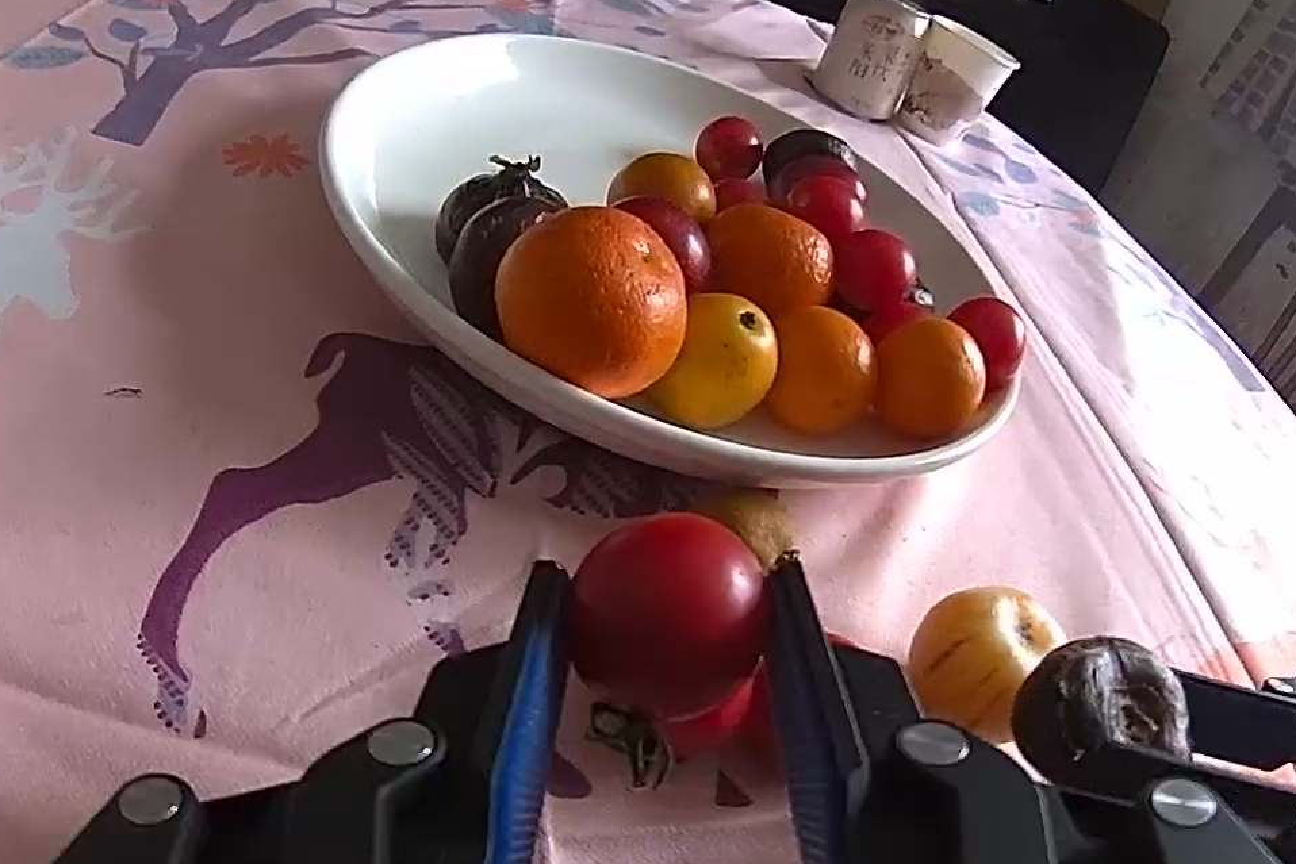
Set the gripper width for the big red tomato at <664, 618>: how wide is it? Reply in plain English.
Answer:
About 28 mm across.
Compare the big red tomato at <664, 618> with the white plate at <432, 112>: which one is closer to the camera? Reply in plain English.
Answer:
The big red tomato, by the look of it.
